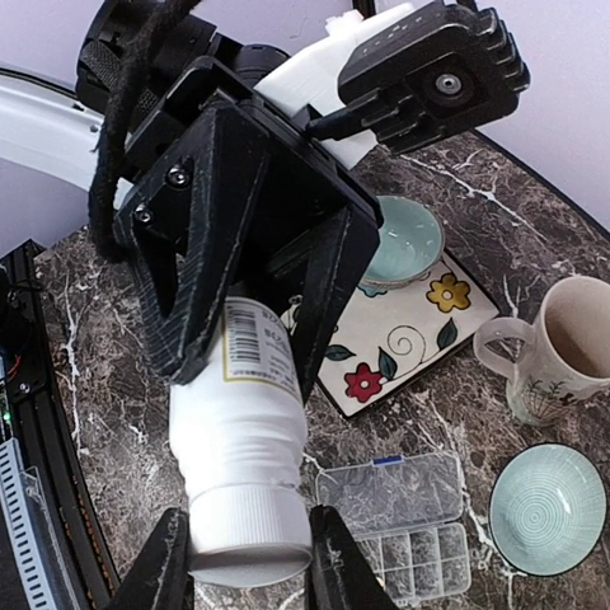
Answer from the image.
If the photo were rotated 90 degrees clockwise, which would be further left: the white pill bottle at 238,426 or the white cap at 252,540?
The white cap.

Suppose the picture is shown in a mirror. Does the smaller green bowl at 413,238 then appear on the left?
Yes.

